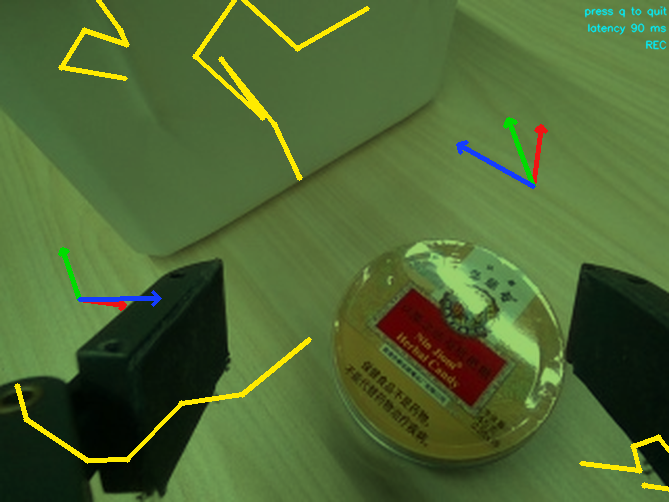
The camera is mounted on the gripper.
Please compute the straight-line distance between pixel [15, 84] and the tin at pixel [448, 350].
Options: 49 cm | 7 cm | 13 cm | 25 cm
13 cm

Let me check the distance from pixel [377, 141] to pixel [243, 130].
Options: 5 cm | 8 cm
8 cm

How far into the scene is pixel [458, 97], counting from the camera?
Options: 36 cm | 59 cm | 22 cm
22 cm

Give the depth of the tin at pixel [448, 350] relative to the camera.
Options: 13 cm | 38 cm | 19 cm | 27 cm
13 cm

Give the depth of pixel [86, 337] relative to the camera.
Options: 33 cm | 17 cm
17 cm

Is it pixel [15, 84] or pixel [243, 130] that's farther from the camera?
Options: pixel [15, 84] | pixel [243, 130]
pixel [243, 130]

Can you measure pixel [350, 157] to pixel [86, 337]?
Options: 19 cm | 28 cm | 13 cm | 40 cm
13 cm

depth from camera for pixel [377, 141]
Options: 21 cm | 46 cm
21 cm

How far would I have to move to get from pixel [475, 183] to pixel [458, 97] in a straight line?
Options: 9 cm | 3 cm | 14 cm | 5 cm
5 cm

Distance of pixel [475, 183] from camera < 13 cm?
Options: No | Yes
No

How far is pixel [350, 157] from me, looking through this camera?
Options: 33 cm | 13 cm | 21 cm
21 cm

